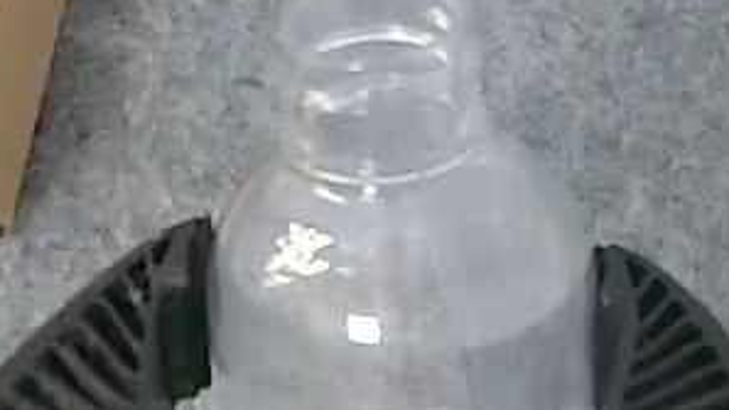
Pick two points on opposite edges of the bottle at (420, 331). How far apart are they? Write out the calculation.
Physical size ≈ 4.6 cm
Opposite edges: (215, 339), (588, 325)
Size in pixels = √((588 - 215)² + (339 - 325)²) = 373 px
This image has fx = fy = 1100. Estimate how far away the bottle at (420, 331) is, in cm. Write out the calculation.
Distance = focal length · physical size / size in pixels = 1100 · 4.6 / 373 = 13.6 cm
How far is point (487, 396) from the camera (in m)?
0.136
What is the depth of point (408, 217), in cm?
13.9
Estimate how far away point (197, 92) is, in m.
0.278
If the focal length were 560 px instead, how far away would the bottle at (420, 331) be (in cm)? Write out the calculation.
Distance = focal length · physical size / size in pixels = 560 · 4.6 / 373 = 6.9 cm
